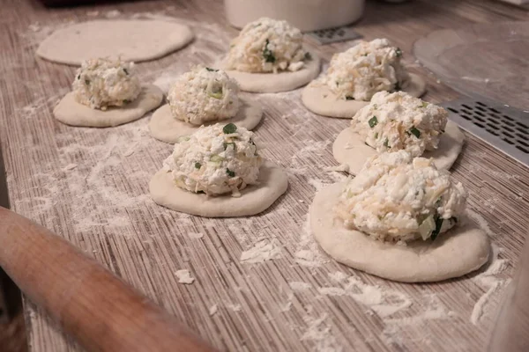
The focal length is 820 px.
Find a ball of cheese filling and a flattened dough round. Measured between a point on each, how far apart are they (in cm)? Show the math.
Ball of cheese filling: pixel (401, 198), depth: about 55.2 cm
Flattened dough round: pixel (398, 257), depth: about 55.3 cm
Offset in the image plane: about 4.0 cm
Depth offset = 55.3 - 55.2 = 0.1 cm
Distance = sqrt(offset in the image plane^2 + depth offset^2) = sqrt(4.0^2 + 0.1^2) = 4.0 cm
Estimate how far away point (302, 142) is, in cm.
71.8
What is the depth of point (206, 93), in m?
0.717
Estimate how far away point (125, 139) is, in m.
0.736
